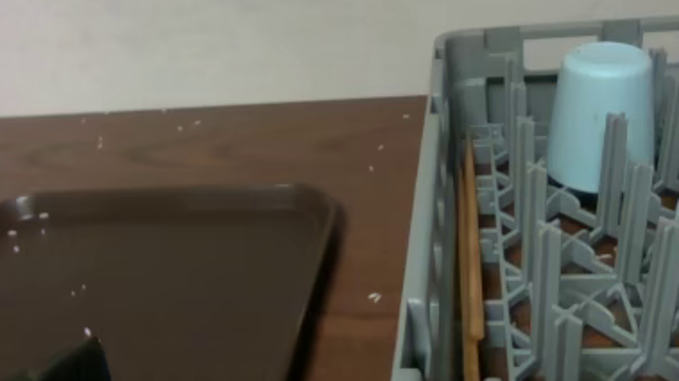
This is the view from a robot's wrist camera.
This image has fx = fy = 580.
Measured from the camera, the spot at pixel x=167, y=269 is 41.7 centimetres away.
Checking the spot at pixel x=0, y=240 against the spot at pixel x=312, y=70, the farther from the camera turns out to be the spot at pixel x=312, y=70.
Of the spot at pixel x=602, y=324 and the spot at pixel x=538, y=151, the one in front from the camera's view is the spot at pixel x=602, y=324.
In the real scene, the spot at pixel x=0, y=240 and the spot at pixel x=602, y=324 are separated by 44.0 centimetres, point to point.
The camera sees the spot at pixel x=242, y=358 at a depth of 33.5 centimetres.
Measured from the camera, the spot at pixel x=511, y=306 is 31.4 centimetres away.
